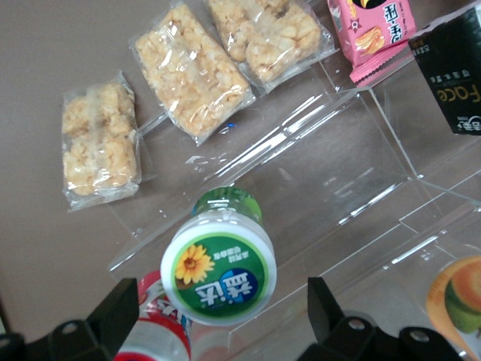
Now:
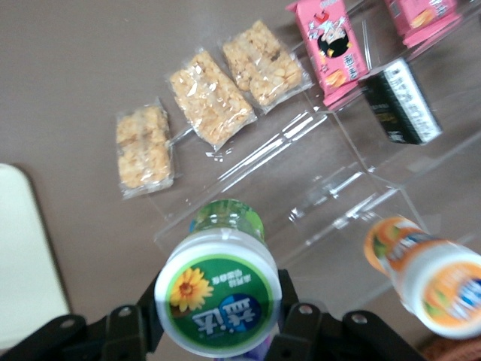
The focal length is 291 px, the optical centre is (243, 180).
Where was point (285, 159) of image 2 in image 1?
[292, 156]
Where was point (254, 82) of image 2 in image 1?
[252, 47]
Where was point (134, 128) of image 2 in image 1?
[85, 113]
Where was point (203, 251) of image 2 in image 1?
moved
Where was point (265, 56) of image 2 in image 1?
[268, 12]
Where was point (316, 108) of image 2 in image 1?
[336, 88]
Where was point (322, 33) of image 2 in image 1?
out of view
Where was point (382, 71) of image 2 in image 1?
[468, 12]
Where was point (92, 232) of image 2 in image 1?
[41, 250]
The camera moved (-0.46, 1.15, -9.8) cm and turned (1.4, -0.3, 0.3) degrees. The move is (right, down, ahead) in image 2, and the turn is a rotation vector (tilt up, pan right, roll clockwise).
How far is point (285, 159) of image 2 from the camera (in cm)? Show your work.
Match in image 1: (292, 156)
Lens distortion: small
Without the rotation = (292, 156) rotated by (-1.4, 0.3, -0.3) degrees = (293, 163)
Shift in x = 293 - 285 = 8 px, too small to triangulate
Depth ≈ 39.3 cm
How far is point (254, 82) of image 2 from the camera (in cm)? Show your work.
Match in image 1: (252, 47)
Lens distortion: small
Without the rotation = (252, 47) rotated by (-1.4, 0.3, -0.3) degrees = (253, 55)
Shift in y = 55 - 82 = -27 px
Pixels from centre = 55 - 180 = -125 px
Depth = (focal length × move down - pixels from centre × move ahead) / shift = (291 × 1.15 - (-125) × (-9.8)) / (-27) = (334.65 - 1225) / (-27) = -890.35 / (-27) = 33.0 cm
